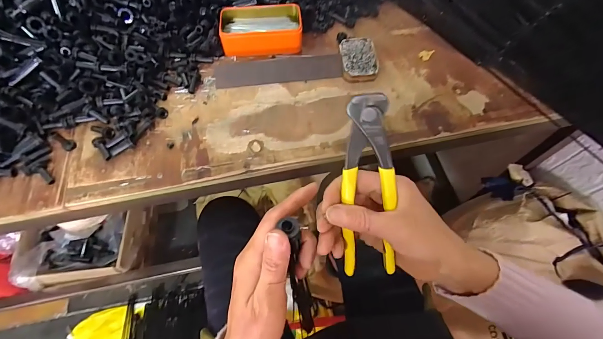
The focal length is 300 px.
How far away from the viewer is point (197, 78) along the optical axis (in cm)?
51.5

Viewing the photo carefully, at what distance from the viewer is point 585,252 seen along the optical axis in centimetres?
57.2

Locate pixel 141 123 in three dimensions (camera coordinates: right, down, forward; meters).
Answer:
(-0.253, -0.072, 0.471)

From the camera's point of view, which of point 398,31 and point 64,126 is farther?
point 398,31

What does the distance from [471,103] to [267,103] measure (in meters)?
0.331

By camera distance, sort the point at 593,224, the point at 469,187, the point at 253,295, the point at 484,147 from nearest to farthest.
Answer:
1. the point at 253,295
2. the point at 593,224
3. the point at 484,147
4. the point at 469,187

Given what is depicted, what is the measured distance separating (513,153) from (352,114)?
0.815m

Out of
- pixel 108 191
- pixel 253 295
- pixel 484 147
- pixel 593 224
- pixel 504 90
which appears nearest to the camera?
pixel 253 295

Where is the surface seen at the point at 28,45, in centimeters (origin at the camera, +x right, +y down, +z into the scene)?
(-44.1, -20.0, 47.8)

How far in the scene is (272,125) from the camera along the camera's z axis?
18.88 inches

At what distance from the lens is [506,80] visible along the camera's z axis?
20.14 inches

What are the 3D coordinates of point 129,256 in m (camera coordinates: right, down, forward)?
(-0.528, 0.267, 0.909)

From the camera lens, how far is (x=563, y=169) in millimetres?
634

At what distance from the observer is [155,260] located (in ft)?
3.442

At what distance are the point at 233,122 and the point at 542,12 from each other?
535 millimetres

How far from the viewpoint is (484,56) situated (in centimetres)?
52.7

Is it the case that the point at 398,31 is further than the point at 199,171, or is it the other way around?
the point at 398,31

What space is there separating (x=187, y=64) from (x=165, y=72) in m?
0.041

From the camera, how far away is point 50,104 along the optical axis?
18.25 inches

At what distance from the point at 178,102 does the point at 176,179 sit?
0.142 meters

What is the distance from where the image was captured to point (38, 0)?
1.565ft

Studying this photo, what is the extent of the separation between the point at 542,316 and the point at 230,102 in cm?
47.4

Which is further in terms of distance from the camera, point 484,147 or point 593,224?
point 484,147
